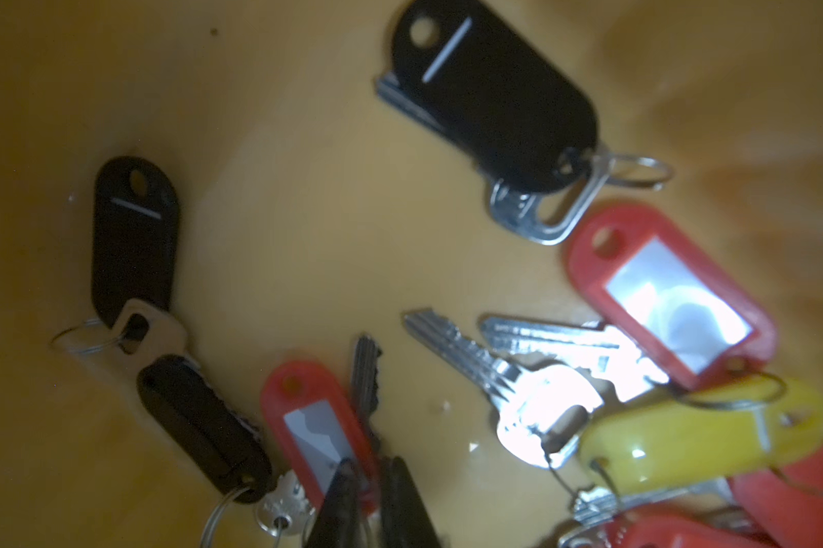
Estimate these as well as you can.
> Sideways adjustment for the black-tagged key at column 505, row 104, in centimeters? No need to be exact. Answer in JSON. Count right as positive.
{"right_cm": 3}
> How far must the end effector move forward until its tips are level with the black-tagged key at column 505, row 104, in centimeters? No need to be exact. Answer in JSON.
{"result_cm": 2}
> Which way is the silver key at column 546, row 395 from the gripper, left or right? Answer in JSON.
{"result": "right"}
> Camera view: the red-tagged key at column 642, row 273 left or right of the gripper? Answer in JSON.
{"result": "right"}
